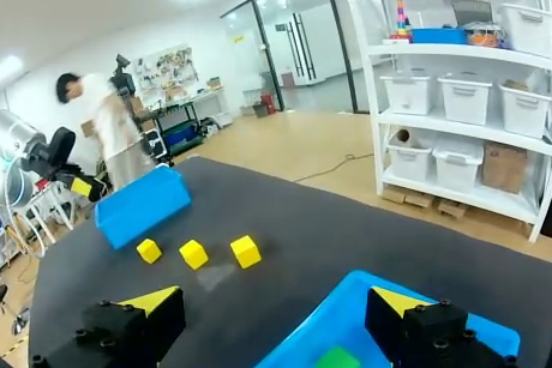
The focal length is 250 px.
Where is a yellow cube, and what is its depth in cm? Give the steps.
Location: (245, 249)
Endpoints: (239, 238), (252, 264)
Size in the image = √((252 - 239)² + (264 - 238)²) = 29 px
Actual size ≈ 4.1 cm
Depth = focal length × actual size / size in the image = 250 × 4.1 / 29 = 35.3 cm
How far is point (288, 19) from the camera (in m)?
3.068
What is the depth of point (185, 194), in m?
0.548
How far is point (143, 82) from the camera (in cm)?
315.7
